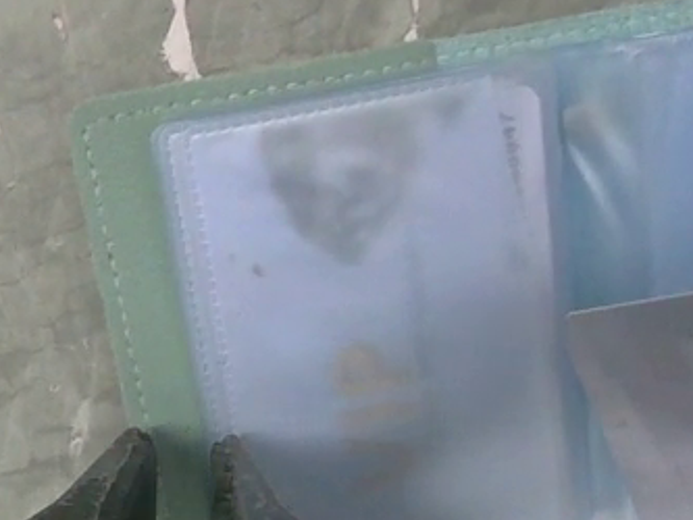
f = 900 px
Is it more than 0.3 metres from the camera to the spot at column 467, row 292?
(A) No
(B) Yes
(A) No
